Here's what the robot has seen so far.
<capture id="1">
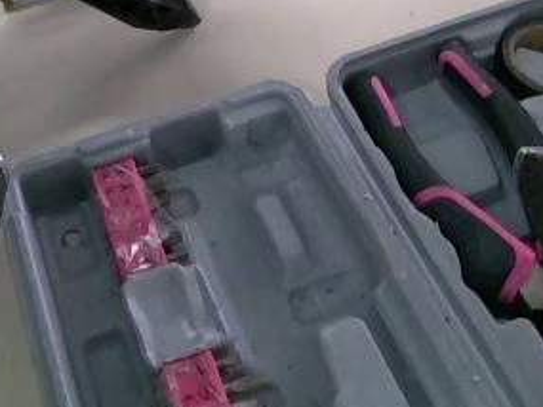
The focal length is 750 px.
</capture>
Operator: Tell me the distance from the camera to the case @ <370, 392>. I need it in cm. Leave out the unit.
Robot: 23.3
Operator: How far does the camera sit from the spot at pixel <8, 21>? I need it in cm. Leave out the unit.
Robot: 33.7
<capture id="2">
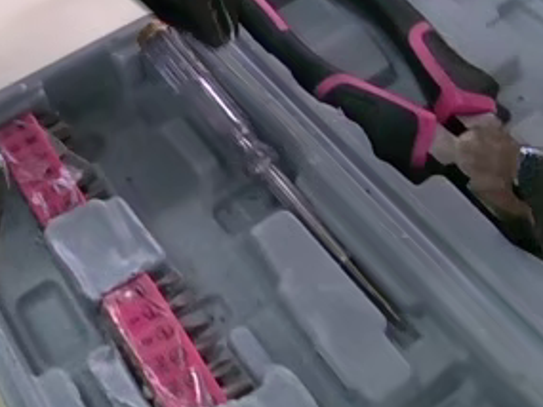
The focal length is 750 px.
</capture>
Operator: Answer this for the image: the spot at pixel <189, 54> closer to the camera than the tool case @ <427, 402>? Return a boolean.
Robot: false
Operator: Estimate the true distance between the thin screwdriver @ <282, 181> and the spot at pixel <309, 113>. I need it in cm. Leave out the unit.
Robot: 2.7
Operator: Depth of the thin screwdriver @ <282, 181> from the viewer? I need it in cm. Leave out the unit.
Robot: 24.9
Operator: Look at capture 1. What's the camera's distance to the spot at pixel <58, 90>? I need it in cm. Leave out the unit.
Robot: 31.5
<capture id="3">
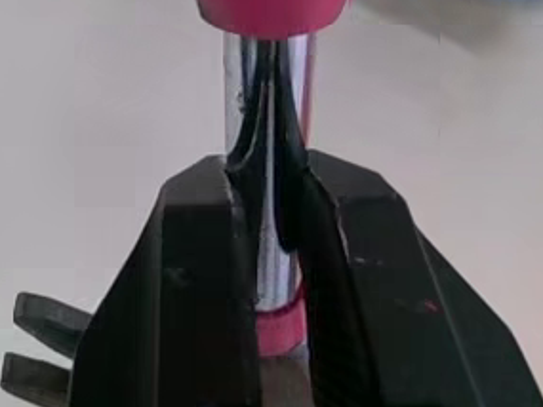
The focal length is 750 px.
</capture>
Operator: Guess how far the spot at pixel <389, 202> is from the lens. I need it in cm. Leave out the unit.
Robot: 8.0
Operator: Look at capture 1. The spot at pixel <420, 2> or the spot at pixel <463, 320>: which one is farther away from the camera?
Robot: spot at pixel <420, 2>
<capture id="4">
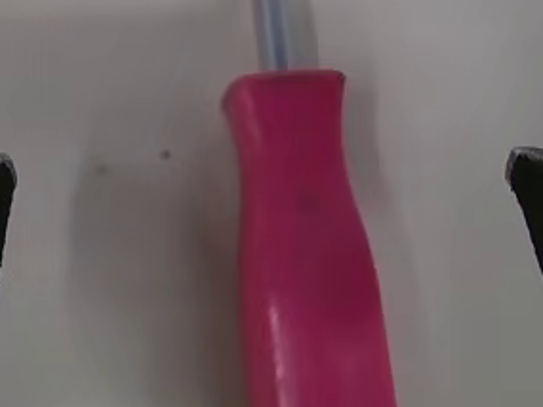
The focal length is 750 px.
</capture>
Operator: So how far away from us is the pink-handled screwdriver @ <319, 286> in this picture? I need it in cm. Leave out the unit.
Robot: 11.1
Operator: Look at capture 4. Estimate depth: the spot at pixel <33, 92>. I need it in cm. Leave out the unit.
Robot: 12.0
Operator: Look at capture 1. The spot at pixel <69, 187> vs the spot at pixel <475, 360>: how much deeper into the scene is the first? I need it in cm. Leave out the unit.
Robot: 3.8
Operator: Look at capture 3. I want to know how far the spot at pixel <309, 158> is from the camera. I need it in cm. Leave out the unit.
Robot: 9.2
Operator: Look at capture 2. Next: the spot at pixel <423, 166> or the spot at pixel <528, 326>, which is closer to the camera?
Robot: spot at pixel <528, 326>
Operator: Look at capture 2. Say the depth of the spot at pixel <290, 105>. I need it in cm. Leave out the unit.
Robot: 25.8
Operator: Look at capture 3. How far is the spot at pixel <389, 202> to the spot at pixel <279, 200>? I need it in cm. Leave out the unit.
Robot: 1.9
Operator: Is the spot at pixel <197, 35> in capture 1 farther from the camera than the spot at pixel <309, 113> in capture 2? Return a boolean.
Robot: true
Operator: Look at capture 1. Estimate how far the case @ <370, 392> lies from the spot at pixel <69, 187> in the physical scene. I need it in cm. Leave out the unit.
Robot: 12.8
